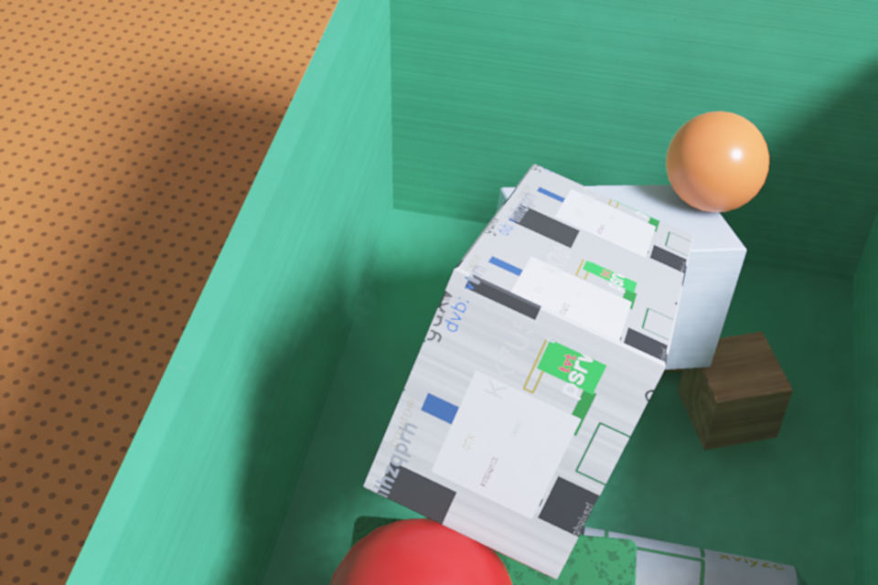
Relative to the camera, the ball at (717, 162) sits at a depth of fifty-three centimetres.
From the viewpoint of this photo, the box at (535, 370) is thirty-eight centimetres away.
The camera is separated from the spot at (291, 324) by fifty-two centimetres.
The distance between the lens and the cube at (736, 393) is fifty-seven centimetres.
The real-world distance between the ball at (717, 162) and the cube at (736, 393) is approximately eleven centimetres.
